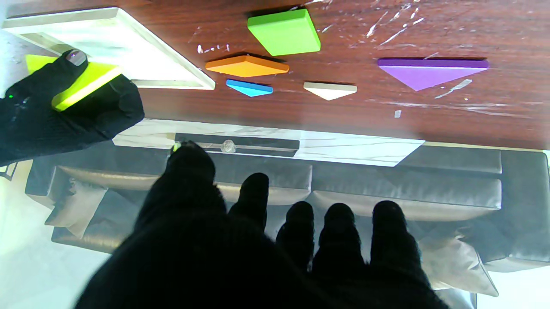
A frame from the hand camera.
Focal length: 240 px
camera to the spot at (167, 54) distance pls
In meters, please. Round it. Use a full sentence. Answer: The camera sees the spot at (167, 54) at a depth of 0.25 m.
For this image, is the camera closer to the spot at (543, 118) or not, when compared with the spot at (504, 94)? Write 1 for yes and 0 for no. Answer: 0
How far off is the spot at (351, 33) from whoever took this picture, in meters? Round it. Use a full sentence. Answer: The depth of the spot at (351, 33) is 0.19 m.
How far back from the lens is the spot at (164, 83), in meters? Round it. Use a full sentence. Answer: The distance from the camera to the spot at (164, 83) is 0.33 m.
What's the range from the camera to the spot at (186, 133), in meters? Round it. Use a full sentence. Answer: Relative to the camera, the spot at (186, 133) sits at a depth of 0.69 m.
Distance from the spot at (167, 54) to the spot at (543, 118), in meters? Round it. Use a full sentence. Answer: The 3D distance between the spot at (543, 118) and the spot at (167, 54) comes to 0.52 m.
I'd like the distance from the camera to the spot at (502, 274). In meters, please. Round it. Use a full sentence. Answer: The spot at (502, 274) is at a depth of 0.52 m.
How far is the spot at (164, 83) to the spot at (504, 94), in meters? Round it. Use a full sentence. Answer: The actual distance between the spot at (164, 83) and the spot at (504, 94) is close to 0.43 m.
